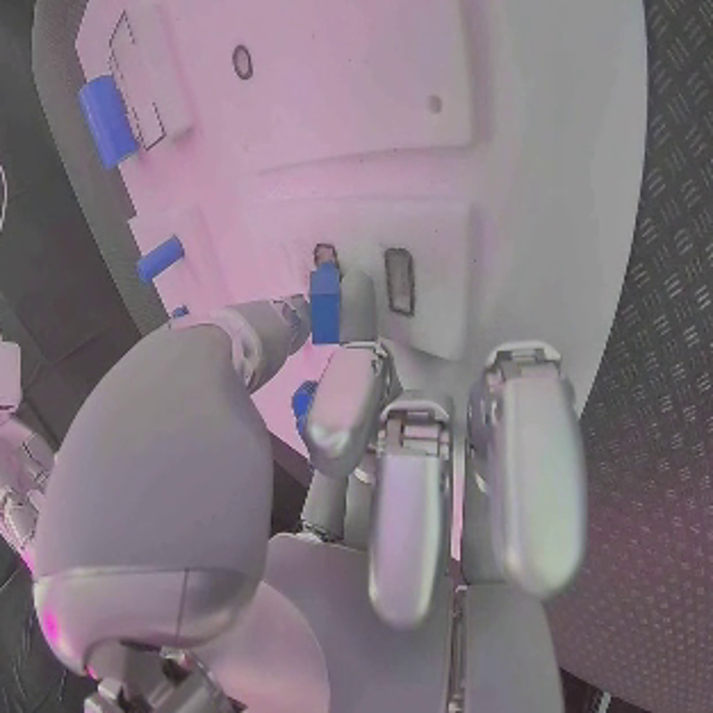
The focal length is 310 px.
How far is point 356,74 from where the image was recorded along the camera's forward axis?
3.37 inches

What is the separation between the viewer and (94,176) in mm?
301

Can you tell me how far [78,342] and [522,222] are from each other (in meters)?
1.336

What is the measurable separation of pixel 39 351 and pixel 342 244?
1263 millimetres

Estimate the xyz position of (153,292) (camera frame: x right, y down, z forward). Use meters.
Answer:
(-0.289, -0.077, 0.377)

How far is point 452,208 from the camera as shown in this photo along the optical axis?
96mm

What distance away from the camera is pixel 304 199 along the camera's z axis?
0.133 metres

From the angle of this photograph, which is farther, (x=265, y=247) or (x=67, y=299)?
(x=67, y=299)

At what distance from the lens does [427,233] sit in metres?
0.104

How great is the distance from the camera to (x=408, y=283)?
120 mm

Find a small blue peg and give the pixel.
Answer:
(322, 297)

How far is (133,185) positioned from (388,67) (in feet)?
0.935

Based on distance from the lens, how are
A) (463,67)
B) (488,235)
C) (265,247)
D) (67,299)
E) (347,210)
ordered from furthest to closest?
(67,299) → (265,247) → (347,210) → (488,235) → (463,67)

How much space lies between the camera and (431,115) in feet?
0.268

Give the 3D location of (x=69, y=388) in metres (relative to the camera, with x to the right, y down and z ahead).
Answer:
(-1.119, 0.098, 0.864)

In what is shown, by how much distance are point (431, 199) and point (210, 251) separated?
6.63 inches

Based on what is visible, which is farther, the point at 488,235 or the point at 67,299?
the point at 67,299

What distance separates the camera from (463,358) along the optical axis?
133mm
